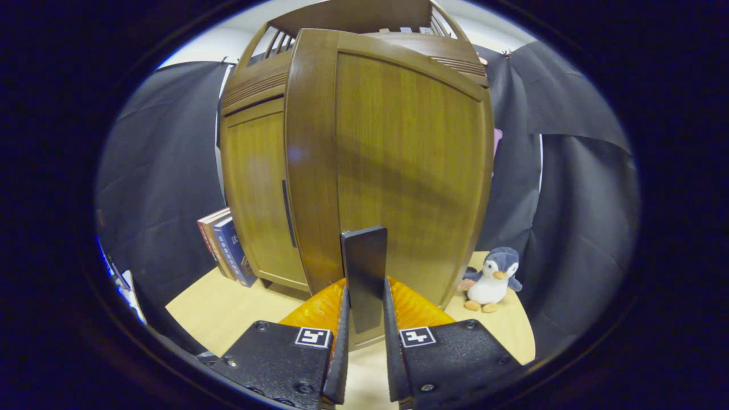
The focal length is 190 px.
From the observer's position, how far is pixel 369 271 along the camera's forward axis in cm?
11.5

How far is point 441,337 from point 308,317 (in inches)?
2.65

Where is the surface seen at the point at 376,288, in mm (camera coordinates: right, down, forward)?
(8, 65, 119)

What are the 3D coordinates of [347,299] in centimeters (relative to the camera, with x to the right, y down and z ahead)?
(-1.2, 6.4, 10.1)

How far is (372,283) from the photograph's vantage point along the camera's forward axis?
11.7cm

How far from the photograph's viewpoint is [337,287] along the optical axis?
0.115 m

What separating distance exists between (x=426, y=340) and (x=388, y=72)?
0.176 metres

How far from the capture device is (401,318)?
0.077 metres

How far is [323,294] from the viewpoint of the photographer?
0.106 m

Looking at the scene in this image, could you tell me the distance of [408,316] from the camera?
79 millimetres

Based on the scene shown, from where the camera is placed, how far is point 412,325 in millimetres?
69

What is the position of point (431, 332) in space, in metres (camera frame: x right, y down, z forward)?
(0.028, 0.059, 0.056)

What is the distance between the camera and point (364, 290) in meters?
0.114

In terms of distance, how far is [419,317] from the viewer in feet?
0.250
